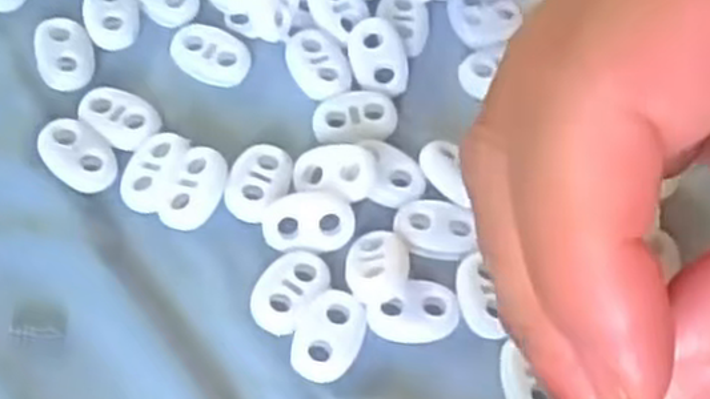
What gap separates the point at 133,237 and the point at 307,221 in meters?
0.043

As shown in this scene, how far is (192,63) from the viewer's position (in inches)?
10.49

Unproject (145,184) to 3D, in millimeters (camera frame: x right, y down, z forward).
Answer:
(-52, -4, 244)

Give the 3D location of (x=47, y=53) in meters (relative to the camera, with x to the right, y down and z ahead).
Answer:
(-0.083, -0.039, 0.263)

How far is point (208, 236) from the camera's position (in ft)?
0.791

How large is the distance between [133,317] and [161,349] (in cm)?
1.0

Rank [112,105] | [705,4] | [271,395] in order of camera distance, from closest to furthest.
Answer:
[705,4] → [271,395] → [112,105]

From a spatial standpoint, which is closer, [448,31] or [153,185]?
[153,185]

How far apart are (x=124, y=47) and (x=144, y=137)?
1.28 inches

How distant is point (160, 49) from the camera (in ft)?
0.894

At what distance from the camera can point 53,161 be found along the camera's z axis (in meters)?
0.245

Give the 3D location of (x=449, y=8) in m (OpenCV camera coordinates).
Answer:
(0.027, -0.054, 0.280)

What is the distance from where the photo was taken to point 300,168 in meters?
0.250

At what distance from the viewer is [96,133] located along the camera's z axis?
252 mm

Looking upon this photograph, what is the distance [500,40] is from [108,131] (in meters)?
0.110

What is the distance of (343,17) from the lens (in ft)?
0.901

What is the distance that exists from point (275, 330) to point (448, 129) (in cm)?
7.4

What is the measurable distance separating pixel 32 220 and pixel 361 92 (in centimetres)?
9.0

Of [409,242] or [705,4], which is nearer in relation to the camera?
[705,4]

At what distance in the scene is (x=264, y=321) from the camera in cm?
22.9

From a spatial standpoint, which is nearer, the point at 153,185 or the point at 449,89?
the point at 153,185

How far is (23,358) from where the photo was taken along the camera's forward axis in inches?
8.88

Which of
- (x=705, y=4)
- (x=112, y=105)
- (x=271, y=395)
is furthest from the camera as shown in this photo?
(x=112, y=105)
